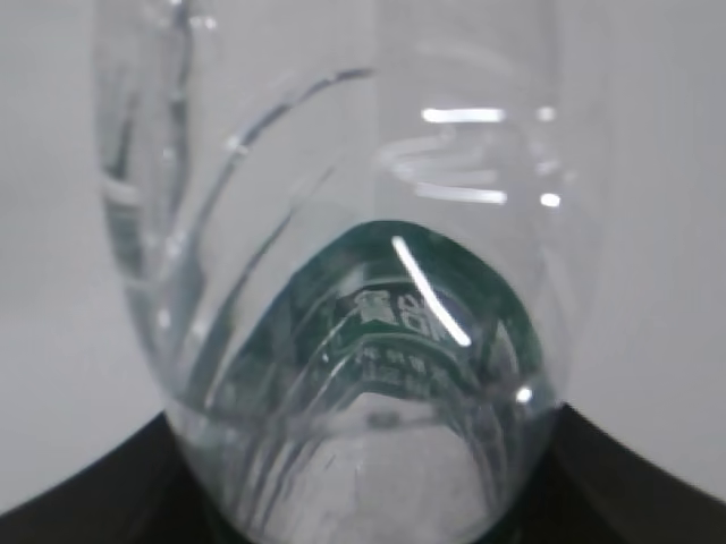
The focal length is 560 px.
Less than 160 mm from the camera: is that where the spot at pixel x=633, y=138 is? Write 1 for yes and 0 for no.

0

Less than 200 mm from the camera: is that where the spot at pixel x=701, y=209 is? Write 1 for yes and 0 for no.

0

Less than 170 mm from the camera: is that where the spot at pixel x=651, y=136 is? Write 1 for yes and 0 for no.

0

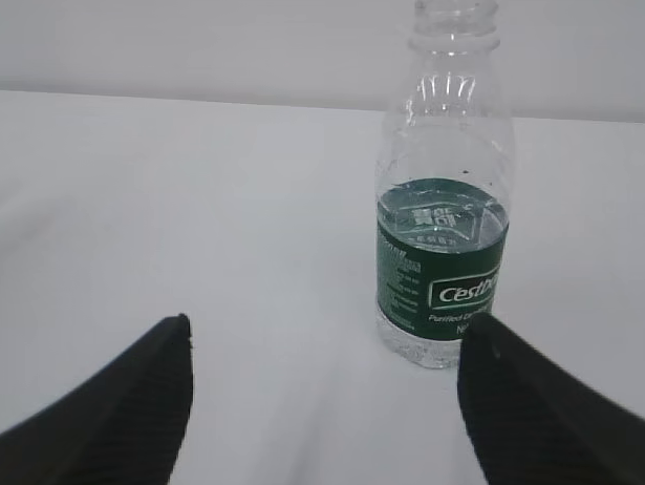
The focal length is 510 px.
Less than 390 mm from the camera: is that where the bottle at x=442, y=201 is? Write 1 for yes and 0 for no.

1

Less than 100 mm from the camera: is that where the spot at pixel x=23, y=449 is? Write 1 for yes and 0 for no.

1

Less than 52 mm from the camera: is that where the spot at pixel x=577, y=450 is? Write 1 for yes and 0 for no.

0

